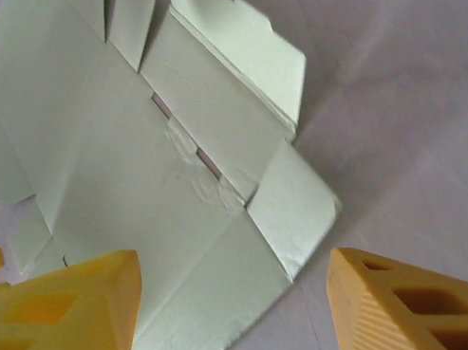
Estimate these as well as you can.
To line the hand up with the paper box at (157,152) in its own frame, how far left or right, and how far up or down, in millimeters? Go 41mm to the left and 30mm down.
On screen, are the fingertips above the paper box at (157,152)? No.
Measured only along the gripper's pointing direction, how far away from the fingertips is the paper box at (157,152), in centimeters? About 11.2cm.
